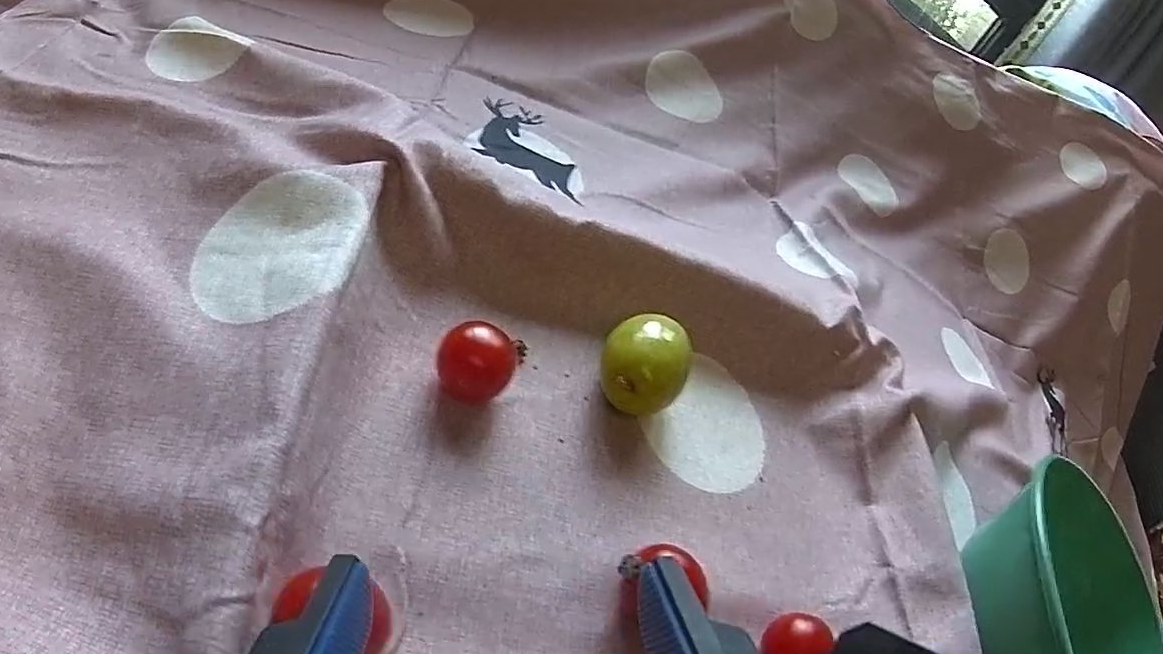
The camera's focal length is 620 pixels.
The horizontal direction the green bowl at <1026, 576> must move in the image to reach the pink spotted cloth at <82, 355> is left.
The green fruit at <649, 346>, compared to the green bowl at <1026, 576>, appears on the left side in the image.
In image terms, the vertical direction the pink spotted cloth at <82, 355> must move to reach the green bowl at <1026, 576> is down.
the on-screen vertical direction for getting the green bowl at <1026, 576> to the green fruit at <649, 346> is up
